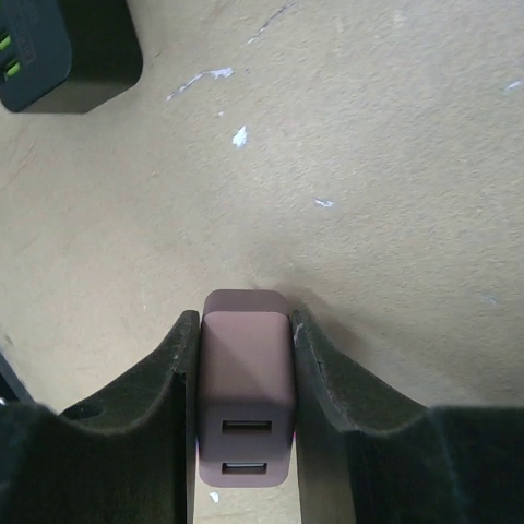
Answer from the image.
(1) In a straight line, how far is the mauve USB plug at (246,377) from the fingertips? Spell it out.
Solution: Three centimetres
